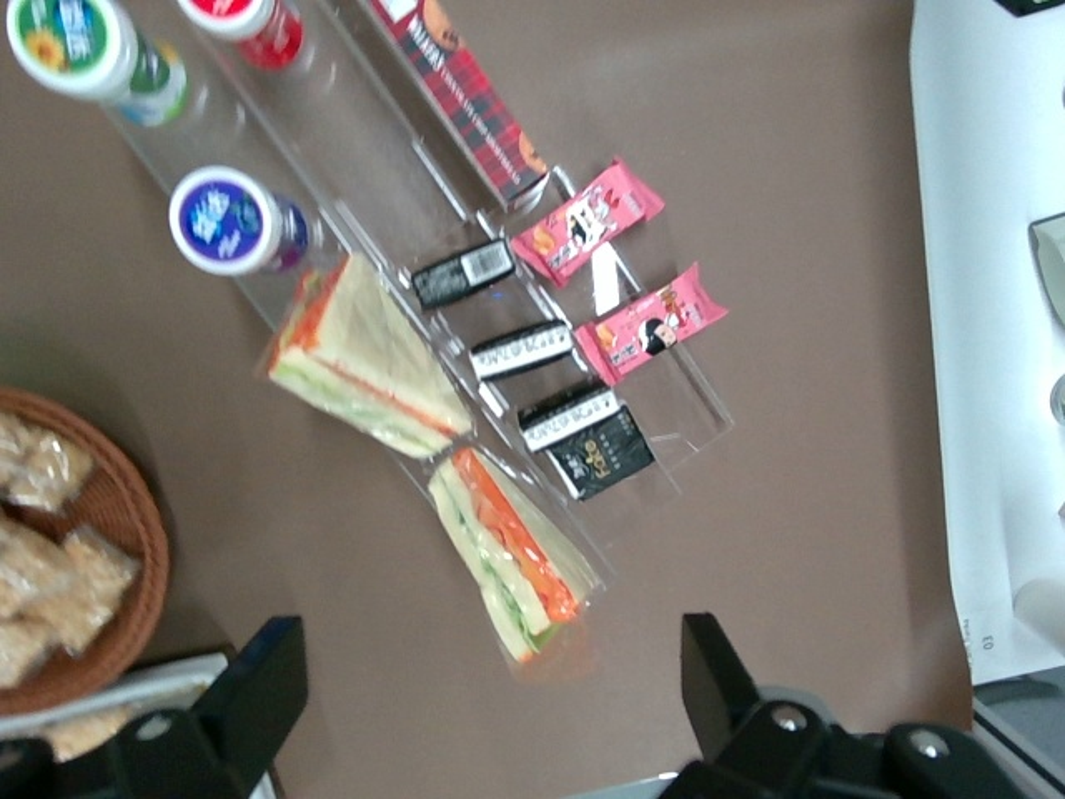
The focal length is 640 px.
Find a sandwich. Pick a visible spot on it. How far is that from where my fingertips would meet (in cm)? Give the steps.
Where the fingertips would meet: pixel (499, 620), depth: about 15.5 cm
Sandwich: pixel (350, 353), depth: about 34.6 cm
Ahead = object depth - fingertip depth = 34.6 - 15.5 = 19.1 cm
Right of the fingertips: about -9.2 cm
Down from the fingertips: about -7.9 cm
Total distance = sqrt(ahead^2 + right^2 + down^2) = sqrt(19.1^2 + (-9.2)^2 + (-7.9)^2) = 22.6 cm
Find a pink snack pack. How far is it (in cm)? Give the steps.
Pixel: (616, 200)
Edges: (533, 267), (641, 183)
Span in pixels = sqrt((641 - 533)^2 + (267 - 183)^2) = 137 px
Real span: about 11.1 cm
Depth = focal length * real span / span in pixels = 640 * 11.1 / 137 = 51.9 cm
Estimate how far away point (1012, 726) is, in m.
0.695
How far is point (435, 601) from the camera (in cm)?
63.1
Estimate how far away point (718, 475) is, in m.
0.636
